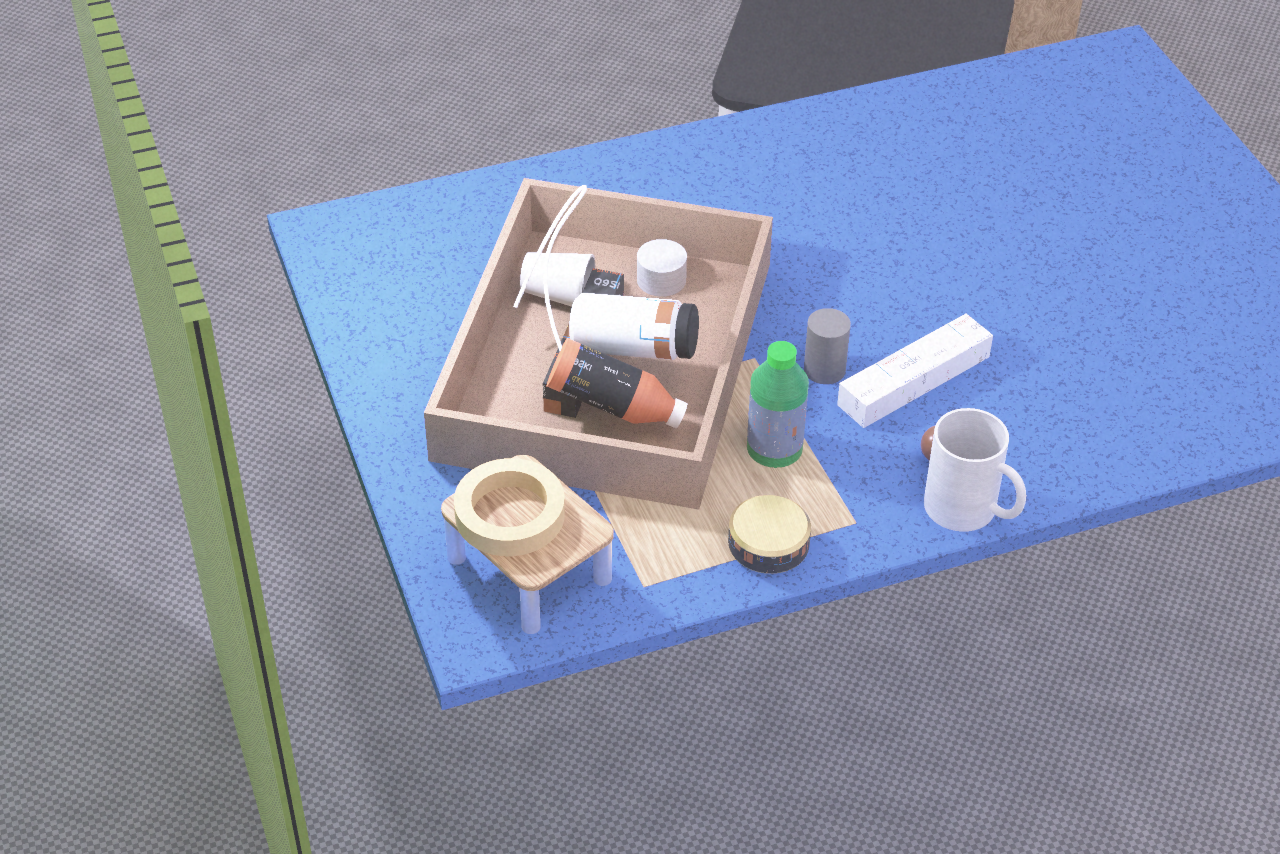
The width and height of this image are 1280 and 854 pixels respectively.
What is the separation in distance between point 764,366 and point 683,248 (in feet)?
0.995

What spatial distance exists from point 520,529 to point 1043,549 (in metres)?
1.416

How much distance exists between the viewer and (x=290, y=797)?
211.4 centimetres

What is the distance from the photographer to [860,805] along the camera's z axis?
2985 millimetres

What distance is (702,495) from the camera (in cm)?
227.4

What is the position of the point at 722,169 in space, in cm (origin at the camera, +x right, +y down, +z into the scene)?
(10.3, -32.1, 266.2)

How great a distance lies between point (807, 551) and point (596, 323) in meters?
0.341

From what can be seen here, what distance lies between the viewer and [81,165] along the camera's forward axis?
394.7 centimetres

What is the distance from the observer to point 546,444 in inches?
88.57

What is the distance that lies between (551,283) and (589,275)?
6.5 cm

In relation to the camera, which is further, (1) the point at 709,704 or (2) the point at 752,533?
(1) the point at 709,704

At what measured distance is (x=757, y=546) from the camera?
218.6 centimetres

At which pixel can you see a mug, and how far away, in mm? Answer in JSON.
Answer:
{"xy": [969, 471], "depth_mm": 2183}

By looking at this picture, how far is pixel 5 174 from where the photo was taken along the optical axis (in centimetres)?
392.8

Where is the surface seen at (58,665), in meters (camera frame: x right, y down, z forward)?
(-0.856, 0.351, 3.145)

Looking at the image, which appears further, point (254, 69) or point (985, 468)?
point (254, 69)

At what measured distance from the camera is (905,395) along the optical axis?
7.762ft

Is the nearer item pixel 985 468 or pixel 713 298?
pixel 985 468
